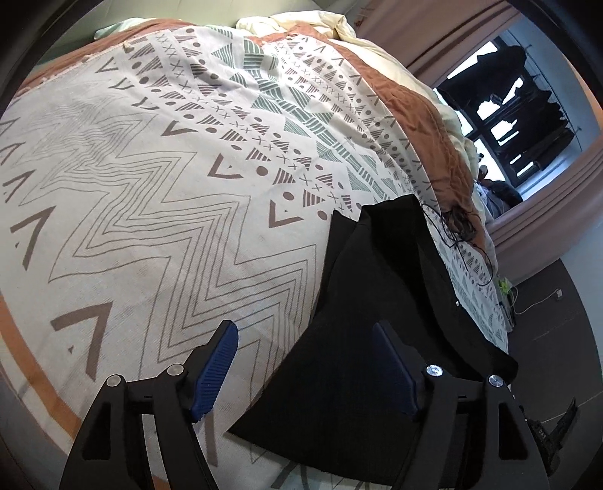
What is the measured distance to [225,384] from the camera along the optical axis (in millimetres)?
127

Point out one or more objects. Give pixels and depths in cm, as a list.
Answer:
- patterned bedspread (158, 196): 16.1 cm

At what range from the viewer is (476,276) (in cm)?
72.3

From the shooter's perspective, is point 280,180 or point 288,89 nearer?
point 280,180

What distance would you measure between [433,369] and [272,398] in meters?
0.106

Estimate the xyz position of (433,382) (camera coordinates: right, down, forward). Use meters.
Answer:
(0.045, 0.041, 0.062)

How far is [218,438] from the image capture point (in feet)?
0.342

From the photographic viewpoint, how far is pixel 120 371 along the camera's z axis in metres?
0.086

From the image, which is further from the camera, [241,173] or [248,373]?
[241,173]

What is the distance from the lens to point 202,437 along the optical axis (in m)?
0.098

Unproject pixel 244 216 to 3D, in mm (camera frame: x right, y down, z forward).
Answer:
(-53, -42, 203)

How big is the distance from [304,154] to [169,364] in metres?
0.354

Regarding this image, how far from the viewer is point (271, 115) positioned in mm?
376

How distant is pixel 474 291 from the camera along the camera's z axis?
2.160ft

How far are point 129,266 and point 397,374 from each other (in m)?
0.158

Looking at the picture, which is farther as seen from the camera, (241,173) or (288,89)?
(288,89)

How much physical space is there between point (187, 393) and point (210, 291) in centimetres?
9.3

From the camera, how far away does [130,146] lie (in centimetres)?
16.3
